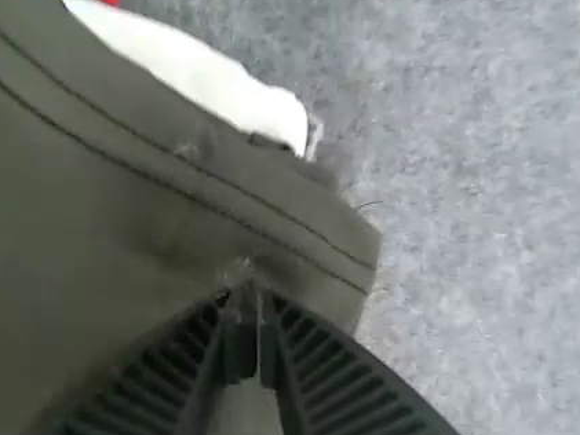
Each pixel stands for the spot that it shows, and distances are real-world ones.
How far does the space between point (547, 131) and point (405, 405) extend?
0.21 metres

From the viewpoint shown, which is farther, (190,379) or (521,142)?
(521,142)

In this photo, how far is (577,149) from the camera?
27.6 centimetres

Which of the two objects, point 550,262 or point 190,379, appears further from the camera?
point 550,262

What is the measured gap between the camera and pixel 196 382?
0.10 meters

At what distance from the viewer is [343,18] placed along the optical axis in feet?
0.71

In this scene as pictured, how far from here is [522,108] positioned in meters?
0.26

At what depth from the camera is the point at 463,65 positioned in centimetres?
24.4

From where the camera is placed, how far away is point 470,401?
10.01 inches

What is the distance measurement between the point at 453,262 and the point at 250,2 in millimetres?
127

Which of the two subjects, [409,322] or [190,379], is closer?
[190,379]

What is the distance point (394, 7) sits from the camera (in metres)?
0.23

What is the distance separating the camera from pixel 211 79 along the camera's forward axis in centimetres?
15.9

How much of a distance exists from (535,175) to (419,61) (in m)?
0.08

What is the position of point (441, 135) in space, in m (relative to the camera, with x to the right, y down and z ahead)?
(0.059, -0.032, 0.241)

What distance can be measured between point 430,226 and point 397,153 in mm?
32

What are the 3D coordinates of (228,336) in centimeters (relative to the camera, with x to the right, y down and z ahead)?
(-1.2, 2.3, 11.9)
